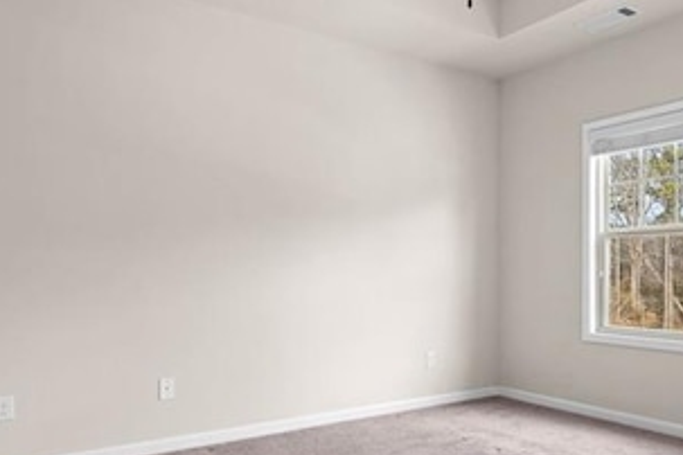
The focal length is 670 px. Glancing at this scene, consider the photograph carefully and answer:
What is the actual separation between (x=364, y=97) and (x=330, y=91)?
0.94 feet

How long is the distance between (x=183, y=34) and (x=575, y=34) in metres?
2.56

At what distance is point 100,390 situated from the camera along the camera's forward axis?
145 inches

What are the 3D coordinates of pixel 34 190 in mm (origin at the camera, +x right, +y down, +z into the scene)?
(-1567, -175, 3617)

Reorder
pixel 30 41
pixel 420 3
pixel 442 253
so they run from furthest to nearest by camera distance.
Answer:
pixel 442 253 → pixel 420 3 → pixel 30 41

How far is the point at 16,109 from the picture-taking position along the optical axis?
3.60 meters

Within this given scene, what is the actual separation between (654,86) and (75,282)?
12.2ft

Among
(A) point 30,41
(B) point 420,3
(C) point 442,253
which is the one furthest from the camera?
(C) point 442,253

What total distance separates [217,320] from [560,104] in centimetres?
298

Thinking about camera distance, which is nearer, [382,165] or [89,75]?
[89,75]

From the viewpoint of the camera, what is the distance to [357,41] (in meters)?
4.84

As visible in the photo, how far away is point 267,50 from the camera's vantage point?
14.6 ft

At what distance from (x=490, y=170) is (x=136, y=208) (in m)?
2.91

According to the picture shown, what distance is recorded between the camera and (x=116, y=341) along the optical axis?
12.3 ft

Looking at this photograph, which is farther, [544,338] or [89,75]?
[544,338]

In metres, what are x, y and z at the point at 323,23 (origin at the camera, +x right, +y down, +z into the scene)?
(-0.10, -1.31, 4.55)

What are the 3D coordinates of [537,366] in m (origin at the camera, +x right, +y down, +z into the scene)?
(1.55, 1.10, 5.08)

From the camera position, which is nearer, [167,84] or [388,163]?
[167,84]

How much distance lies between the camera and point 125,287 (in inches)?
150

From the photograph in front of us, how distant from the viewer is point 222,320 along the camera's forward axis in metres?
4.12

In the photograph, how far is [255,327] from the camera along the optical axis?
424 centimetres

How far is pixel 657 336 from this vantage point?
168 inches

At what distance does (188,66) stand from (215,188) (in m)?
0.72
